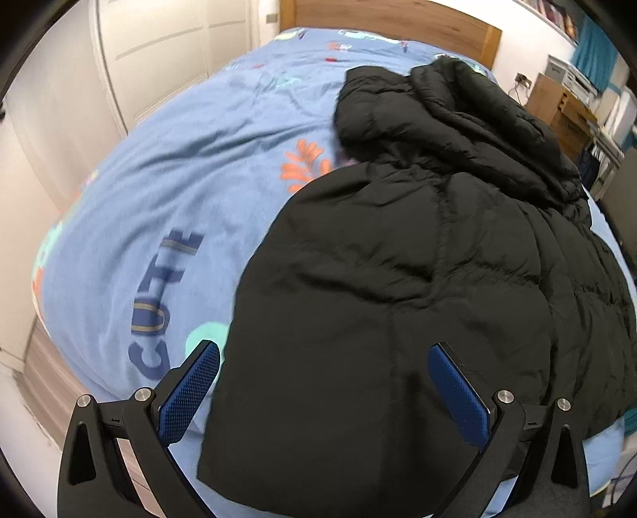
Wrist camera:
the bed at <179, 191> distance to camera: 262 mm
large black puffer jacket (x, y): <418, 279>
